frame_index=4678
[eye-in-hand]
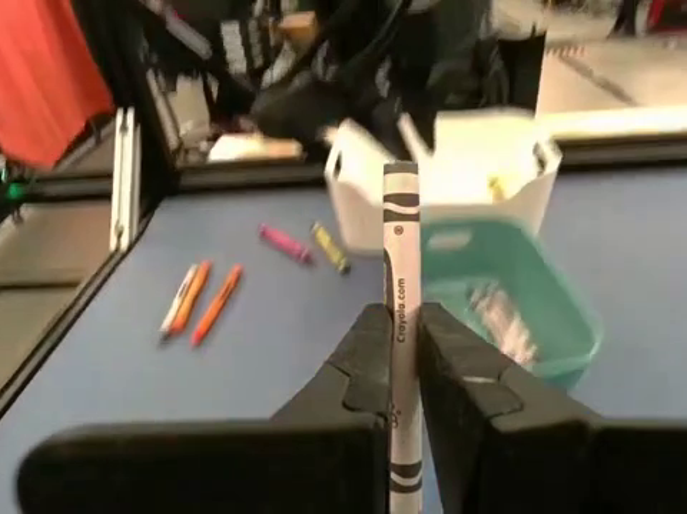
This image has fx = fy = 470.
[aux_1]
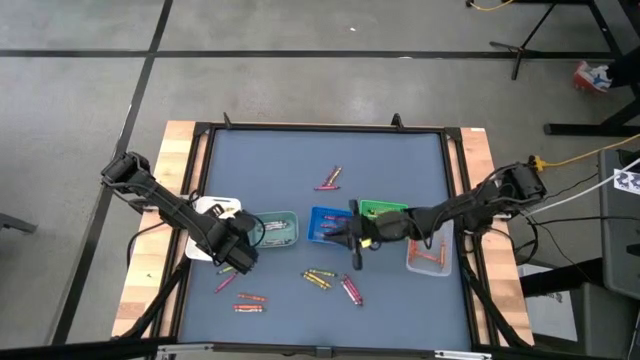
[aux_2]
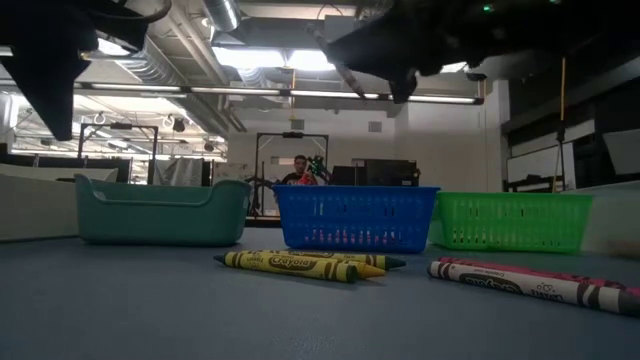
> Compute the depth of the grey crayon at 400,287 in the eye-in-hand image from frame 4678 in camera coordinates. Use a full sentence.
The grey crayon at 400,287 in the eye-in-hand image from frame 4678 has a depth from the camera of 4.2 in.
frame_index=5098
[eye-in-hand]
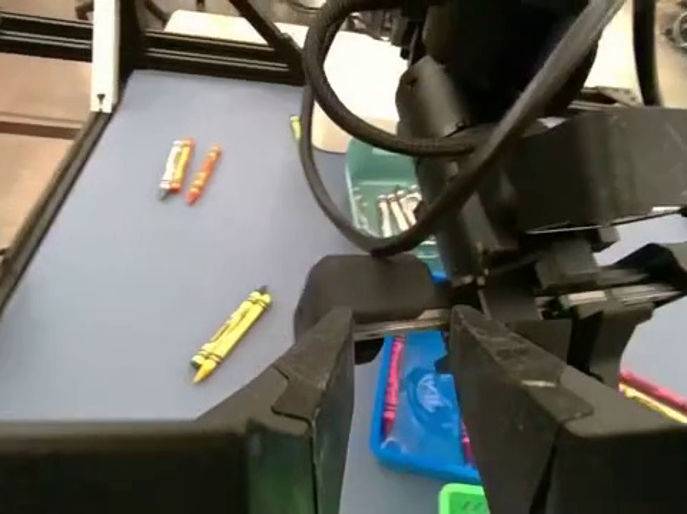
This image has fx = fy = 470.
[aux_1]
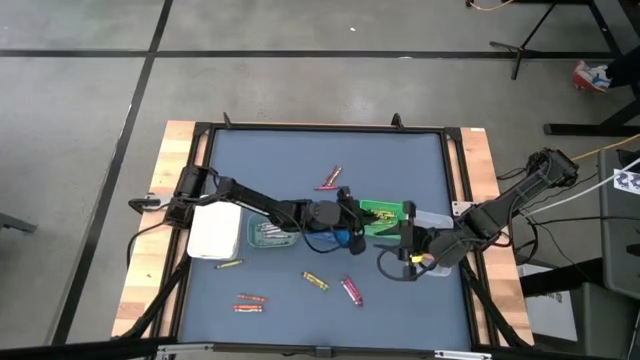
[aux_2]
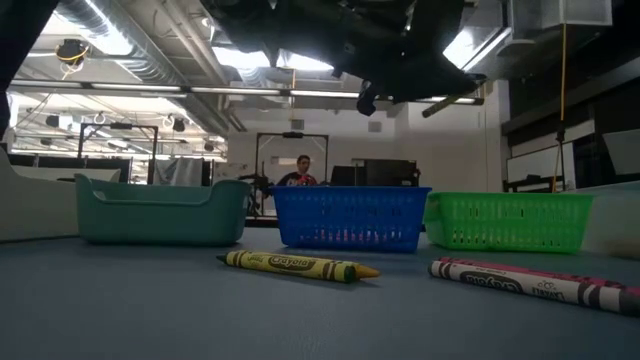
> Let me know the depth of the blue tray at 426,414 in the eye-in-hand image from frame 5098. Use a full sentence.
From where the picture was taken, the blue tray at 426,414 in the eye-in-hand image from frame 5098 is about 13.8 in away.
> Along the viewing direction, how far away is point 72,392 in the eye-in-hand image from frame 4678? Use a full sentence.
Point 72,392 in the eye-in-hand image from frame 4678 lies at roughly 13.0 in from the camera.
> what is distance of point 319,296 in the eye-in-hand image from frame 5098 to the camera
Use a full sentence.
Point 319,296 in the eye-in-hand image from frame 5098 lies at roughly 5.7 in from the camera.
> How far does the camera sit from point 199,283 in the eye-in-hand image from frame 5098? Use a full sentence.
The distance between the camera and point 199,283 in the eye-in-hand image from frame 5098 comes out to 15.9 in.
